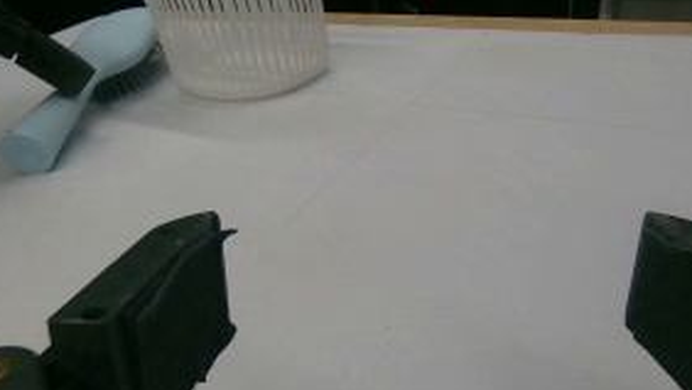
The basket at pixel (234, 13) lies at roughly 350mm from the camera.
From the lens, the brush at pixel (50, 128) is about 342mm away.
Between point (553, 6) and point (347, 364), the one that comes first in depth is point (347, 364).
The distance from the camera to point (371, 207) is 254mm.
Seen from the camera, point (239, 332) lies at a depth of 199mm.
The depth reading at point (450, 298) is 197mm.
